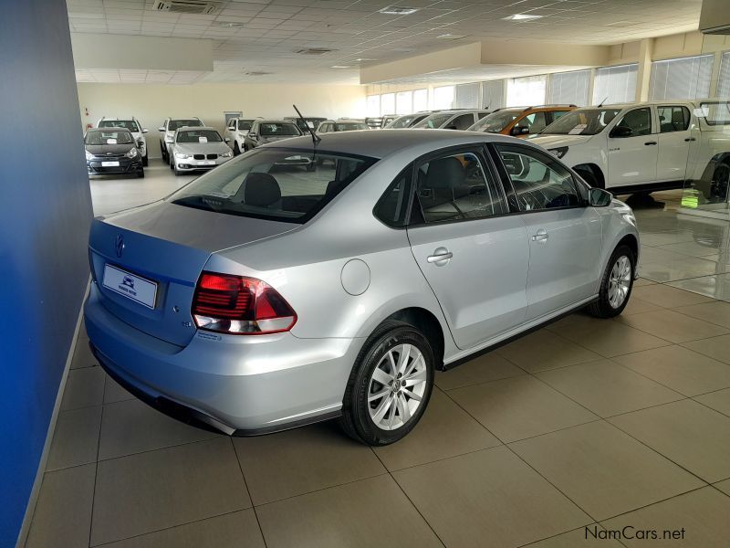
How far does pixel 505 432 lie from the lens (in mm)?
2865

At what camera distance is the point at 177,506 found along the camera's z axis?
231cm

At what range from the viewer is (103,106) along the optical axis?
85.7 ft

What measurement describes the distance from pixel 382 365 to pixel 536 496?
2.77 feet

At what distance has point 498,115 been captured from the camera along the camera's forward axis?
12.1m

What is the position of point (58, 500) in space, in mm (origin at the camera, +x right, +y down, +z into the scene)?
(-1255, 926, 2338)

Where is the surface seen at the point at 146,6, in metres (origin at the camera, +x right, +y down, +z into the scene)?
(-3.98, -4.86, 10.40)

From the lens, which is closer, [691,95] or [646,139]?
[646,139]

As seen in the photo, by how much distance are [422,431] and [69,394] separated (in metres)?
2.02

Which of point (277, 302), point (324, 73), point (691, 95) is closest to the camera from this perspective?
point (277, 302)

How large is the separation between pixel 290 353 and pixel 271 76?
25.3 metres

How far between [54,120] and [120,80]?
1922 centimetres

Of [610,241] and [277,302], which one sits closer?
[277,302]

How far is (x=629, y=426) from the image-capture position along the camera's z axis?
2.91 meters

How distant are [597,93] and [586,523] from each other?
60.5ft

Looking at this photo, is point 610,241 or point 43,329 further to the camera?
point 610,241

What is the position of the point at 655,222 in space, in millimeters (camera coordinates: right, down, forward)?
(4366, -775, 8570)

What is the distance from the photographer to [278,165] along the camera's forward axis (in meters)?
3.05

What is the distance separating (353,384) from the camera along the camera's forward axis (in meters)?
2.47

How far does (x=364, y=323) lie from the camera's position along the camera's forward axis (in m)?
2.40

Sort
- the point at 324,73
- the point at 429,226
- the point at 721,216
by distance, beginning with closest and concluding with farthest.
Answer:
1. the point at 429,226
2. the point at 721,216
3. the point at 324,73

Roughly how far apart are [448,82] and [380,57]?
6.29 meters

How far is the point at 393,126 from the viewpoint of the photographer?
659 inches
